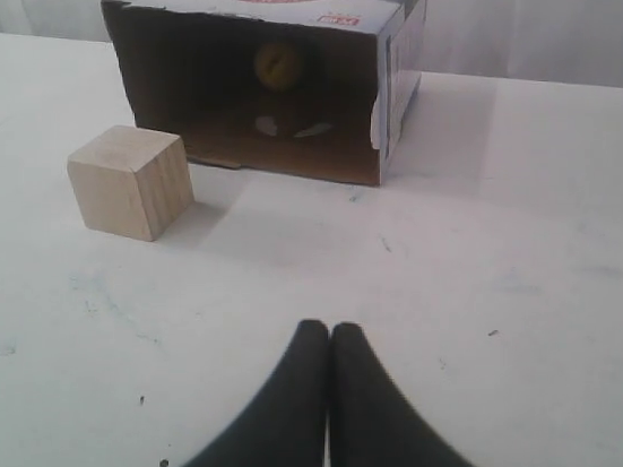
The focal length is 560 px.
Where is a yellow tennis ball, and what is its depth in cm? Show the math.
Position in the image: (279, 61)
Edge pixels: (254, 66), (304, 66)
Span in pixels = 304 − 254 = 50 px
Physical span ≈ 5.7 cm
Depth = focal length × physical span ÷ span in pixels = 560 × 5.7 ÷ 50 = 63.8 cm
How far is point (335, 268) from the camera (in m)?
0.394
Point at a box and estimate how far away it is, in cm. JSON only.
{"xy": [189, 35], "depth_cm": 56.4}
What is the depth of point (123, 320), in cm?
35.5
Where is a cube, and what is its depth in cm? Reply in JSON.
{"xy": [129, 176], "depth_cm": 39.2}
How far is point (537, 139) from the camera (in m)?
0.552
